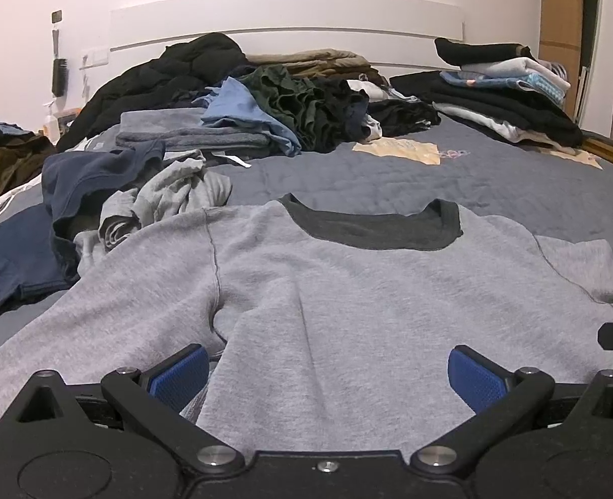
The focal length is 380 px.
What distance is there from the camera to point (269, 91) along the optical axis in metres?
0.78

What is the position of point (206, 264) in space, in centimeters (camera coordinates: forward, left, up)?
(36.9, 10.0, -1.4)

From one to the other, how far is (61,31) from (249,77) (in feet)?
4.67

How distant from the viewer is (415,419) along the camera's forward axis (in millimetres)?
214

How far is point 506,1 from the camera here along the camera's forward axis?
5.019 feet

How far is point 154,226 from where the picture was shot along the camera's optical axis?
375 millimetres

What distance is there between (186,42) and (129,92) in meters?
0.34

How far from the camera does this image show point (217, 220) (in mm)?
427

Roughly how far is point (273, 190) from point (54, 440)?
534mm

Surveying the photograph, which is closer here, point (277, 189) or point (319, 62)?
point (277, 189)

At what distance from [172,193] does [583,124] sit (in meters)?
2.13

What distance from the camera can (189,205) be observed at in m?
0.44

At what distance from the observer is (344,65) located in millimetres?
1419

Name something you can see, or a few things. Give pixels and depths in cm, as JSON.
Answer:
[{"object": "grey sweatshirt", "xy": [343, 296], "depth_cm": 33.9}]

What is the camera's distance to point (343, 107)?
82.9 centimetres

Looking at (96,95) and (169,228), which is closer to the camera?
(169,228)

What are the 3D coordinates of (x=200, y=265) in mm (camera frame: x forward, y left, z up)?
(363, 105, -16)
